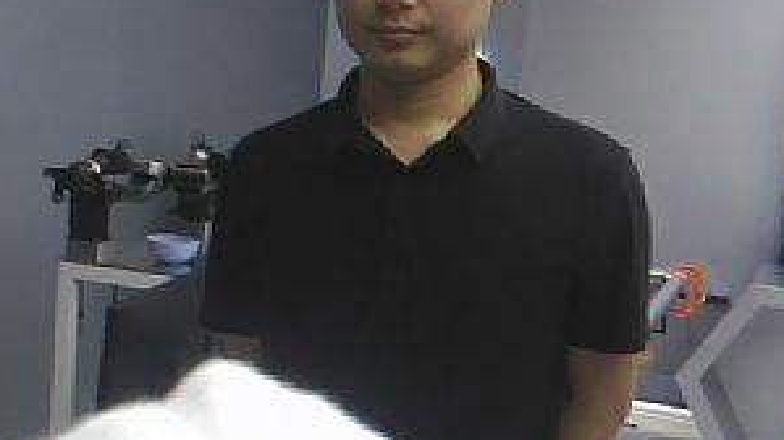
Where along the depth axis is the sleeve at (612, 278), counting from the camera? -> 125.8cm
